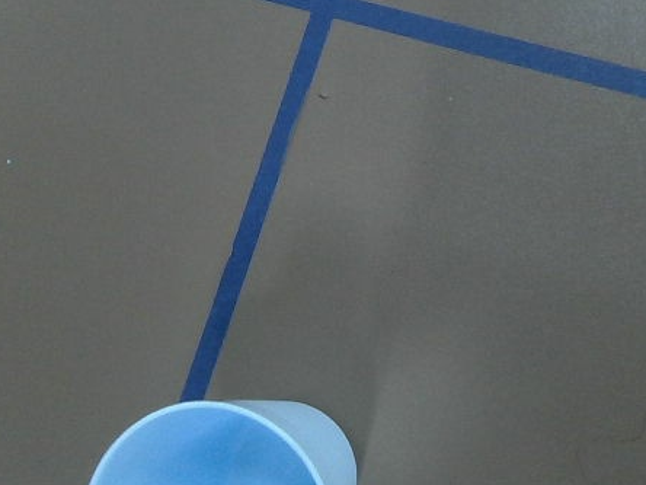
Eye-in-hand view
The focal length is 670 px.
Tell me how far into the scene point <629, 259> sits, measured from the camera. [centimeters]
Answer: 24.9
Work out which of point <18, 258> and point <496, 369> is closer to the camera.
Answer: point <496, 369>
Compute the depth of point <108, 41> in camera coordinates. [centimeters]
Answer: 31.3
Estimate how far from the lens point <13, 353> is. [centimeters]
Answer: 30.8
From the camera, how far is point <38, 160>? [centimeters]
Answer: 31.5
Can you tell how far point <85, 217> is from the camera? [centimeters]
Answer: 30.7
